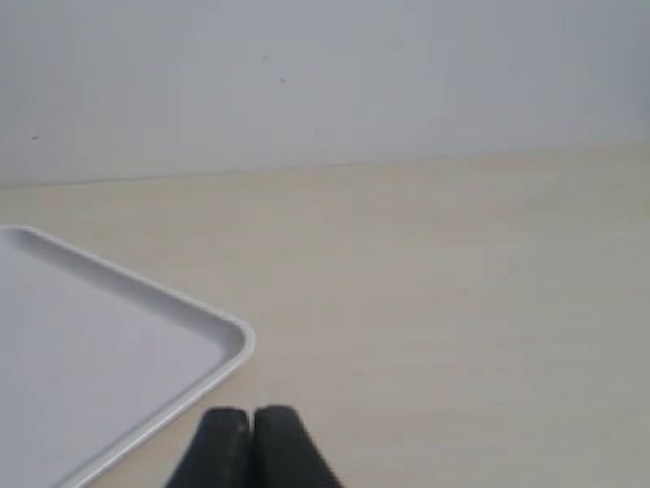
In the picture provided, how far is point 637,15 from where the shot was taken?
2.200ft

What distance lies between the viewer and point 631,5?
0.664m

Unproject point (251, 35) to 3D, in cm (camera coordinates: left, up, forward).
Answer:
(5.6, 16.0, 61.8)

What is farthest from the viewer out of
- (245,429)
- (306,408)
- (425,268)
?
(425,268)

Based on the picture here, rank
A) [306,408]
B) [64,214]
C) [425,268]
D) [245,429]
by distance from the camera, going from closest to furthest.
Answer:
[245,429], [306,408], [425,268], [64,214]

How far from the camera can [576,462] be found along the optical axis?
1.305 feet

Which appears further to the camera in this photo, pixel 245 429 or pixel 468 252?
pixel 468 252

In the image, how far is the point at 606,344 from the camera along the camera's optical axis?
48.2 centimetres

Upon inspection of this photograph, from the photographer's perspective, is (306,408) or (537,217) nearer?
(306,408)

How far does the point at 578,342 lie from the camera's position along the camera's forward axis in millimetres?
481

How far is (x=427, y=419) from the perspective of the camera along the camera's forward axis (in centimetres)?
41.8

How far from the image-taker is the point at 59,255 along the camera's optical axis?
539 millimetres

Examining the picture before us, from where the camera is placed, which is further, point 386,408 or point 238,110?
point 238,110

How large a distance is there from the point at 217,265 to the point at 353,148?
19.6 cm

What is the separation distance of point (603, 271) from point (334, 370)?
20.9 centimetres

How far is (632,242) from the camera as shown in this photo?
0.588 m

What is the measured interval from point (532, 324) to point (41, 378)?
11.24 inches

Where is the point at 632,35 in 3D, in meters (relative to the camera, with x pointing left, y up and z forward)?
(-0.243, 0.166, 0.679)

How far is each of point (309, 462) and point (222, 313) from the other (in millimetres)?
383

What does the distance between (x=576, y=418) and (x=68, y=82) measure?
0.429 metres

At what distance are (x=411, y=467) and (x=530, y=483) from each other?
5.3 cm

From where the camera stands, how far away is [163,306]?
49.0cm

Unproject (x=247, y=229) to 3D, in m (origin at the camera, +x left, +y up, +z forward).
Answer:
(0.057, 0.011, 0.591)
